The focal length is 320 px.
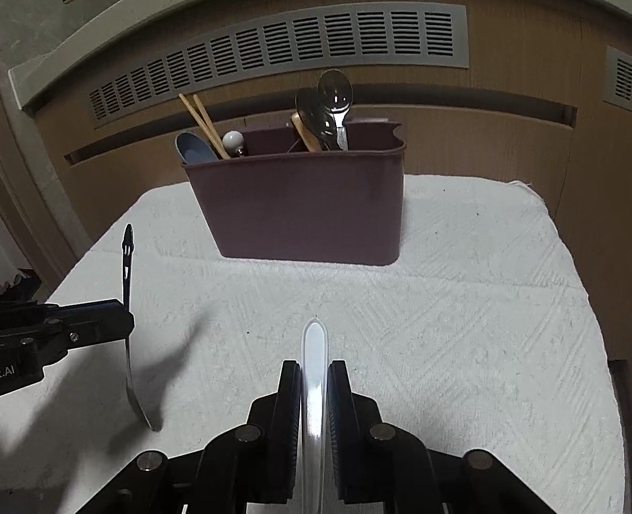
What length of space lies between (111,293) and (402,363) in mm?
304

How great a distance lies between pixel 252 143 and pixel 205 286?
14.8 centimetres

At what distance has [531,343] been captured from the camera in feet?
0.614

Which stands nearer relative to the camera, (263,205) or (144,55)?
(263,205)

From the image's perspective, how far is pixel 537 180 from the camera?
1.145 ft

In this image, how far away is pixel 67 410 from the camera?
18.9 cm

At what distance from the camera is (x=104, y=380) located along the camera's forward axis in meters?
0.213

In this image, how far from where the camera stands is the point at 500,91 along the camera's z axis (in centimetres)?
29.7

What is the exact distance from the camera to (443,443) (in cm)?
15.0

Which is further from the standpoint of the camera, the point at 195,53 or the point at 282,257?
the point at 195,53

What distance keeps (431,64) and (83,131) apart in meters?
0.588

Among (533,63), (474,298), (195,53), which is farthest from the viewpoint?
(195,53)

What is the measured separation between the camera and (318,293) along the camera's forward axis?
25.7cm

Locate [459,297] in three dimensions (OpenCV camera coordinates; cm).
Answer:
(11.2, 3.0, 23.2)

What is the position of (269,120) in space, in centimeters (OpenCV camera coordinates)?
(-6.2, -18.5, 40.2)

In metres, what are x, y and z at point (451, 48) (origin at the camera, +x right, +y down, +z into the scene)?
(0.152, -0.241, 0.284)

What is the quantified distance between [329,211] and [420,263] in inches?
3.60

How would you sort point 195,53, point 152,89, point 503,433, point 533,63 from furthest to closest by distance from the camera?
point 152,89 → point 195,53 → point 533,63 → point 503,433

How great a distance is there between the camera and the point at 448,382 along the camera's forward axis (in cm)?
18.0

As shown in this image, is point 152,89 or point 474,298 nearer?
point 474,298

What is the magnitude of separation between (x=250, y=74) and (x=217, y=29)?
81 mm

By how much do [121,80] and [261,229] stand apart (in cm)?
38.1

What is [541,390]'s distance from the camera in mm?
158
